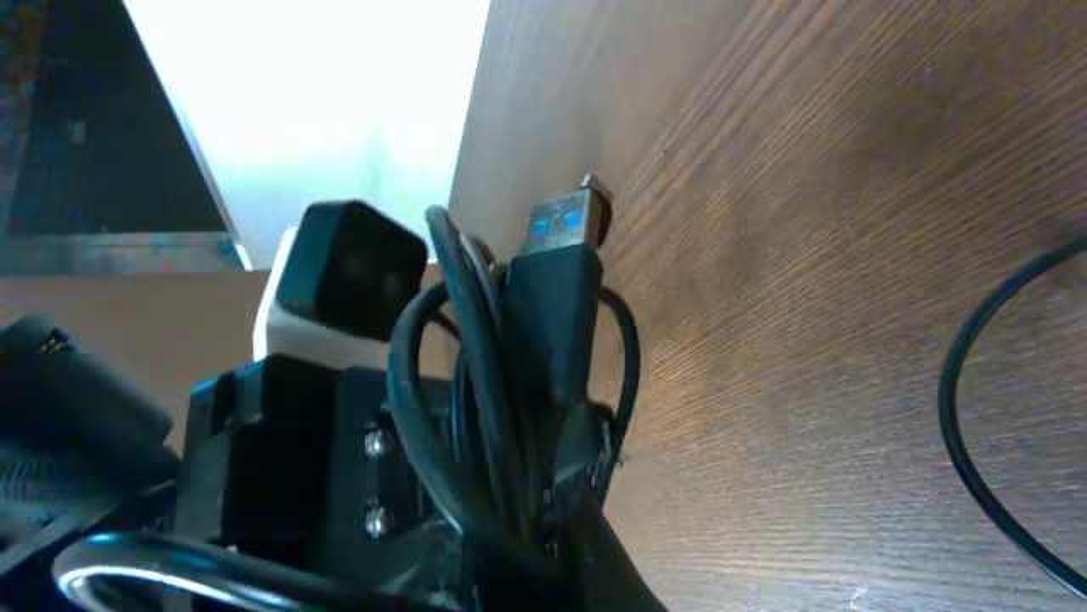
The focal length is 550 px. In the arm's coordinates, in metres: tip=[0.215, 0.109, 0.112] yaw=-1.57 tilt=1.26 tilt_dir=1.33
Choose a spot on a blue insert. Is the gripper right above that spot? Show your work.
Blue insert: pixel (568, 223)
Spot straight below the gripper: (1030, 421)
Error right in the picture ~ -0.027 m
Error up in the picture ~ 0.047 m
Picture right, in the arm's axes = (cos(yaw), sin(yaw)) = (cos(-1.57), sin(-1.57)) = (0.001, -1.000)
Picture up, in the arm's axes = (-sin(yaw), cos(yaw)) = (1.000, 0.001)
Move = error right * picture right + error up * picture up = -0.027 * (0.001, -1.000) + 0.047 * (1.000, 0.001) = (0.047, 0.027) m
New position = tip + move = (0.215, 0.109) + (0.047, 0.027) = (0.262, 0.136) m
Length of the move = sqrt(0.047**2 + 0.027**2) = 0.054 m
Lined up (within 0.02 m)? 0.054 >= 0.02, so no
